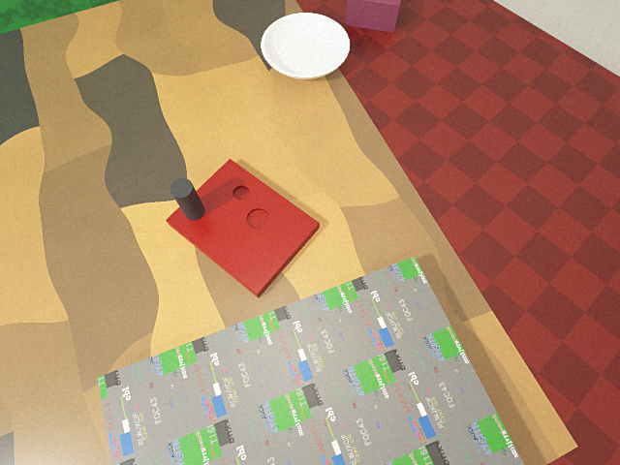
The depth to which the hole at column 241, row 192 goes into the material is 0.4 centimeters.
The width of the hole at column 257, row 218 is 1.8 centimeters.
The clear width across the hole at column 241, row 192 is 1.4 centimeters.
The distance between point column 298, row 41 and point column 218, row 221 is 21.6 centimeters.
